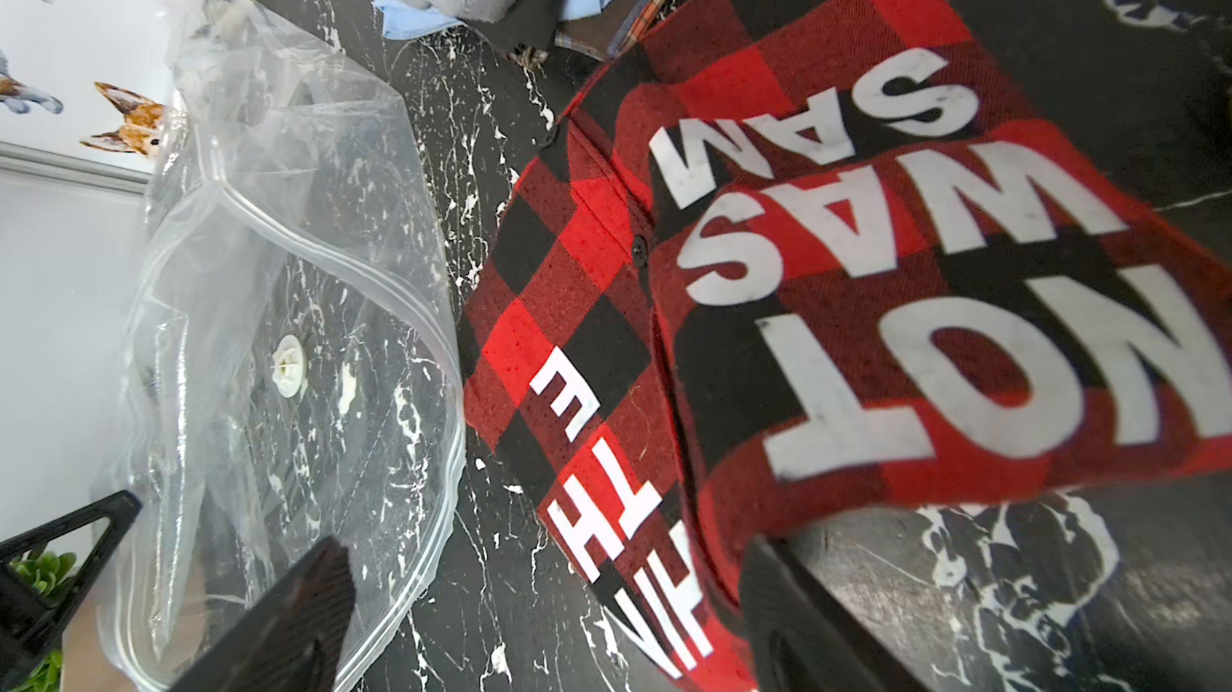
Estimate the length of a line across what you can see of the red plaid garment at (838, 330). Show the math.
Physical size ≈ 18.1 cm
Edge pixels: (626, 54), (971, 502)
Apparent size = √((971 − 626)² + (502 − 54)²) = 565 px
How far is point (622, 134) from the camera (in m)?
0.196
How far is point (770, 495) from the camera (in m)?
0.098
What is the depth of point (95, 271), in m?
0.771
